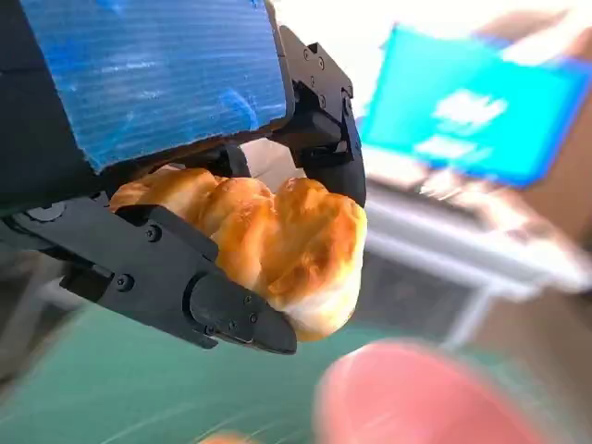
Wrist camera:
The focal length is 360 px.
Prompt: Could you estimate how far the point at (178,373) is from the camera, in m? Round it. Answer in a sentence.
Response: The point at (178,373) lies at roughly 0.37 metres from the camera.

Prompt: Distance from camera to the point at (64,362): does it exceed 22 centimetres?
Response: yes

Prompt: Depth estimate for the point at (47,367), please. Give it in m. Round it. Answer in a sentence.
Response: The z-distance from the camera to the point at (47,367) is 0.33 metres.

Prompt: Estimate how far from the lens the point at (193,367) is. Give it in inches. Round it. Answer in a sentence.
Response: Along the camera's viewing axis, the point at (193,367) is 15 inches out.

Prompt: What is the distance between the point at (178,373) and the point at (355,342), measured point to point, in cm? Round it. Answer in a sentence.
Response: Measured in 3D, the distance from the point at (178,373) to the point at (355,342) is 25 centimetres.

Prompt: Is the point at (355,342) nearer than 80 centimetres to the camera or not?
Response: yes

